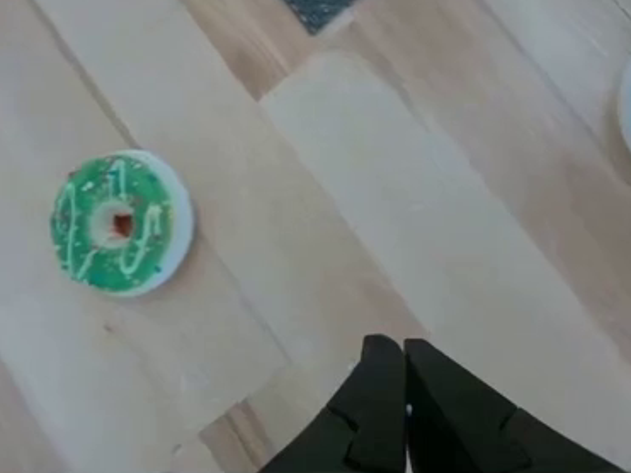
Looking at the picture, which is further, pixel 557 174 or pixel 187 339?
pixel 187 339

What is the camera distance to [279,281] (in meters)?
0.19

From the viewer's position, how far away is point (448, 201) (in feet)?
0.58

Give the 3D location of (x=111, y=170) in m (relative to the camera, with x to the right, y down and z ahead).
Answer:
(-0.067, -0.021, 0.187)

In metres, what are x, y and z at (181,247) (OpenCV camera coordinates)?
(-0.044, 0.004, 0.187)

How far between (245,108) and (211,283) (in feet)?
0.20

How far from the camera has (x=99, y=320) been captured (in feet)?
0.67

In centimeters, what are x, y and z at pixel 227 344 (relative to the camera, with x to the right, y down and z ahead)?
(-3.0, 3.8, 19.2)

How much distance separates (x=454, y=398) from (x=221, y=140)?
144mm

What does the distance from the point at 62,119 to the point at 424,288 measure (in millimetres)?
147

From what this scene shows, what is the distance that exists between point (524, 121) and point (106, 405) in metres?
0.17

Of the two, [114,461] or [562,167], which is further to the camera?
[114,461]

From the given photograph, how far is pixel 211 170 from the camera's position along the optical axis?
0.648 feet

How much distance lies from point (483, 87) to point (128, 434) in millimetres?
172

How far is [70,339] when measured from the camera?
0.680ft

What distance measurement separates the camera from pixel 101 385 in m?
0.20

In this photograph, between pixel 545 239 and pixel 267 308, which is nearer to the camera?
pixel 545 239

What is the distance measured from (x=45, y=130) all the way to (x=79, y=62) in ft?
0.09

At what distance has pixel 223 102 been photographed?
198 millimetres

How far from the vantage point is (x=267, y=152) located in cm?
19.3

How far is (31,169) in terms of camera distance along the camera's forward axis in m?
0.21
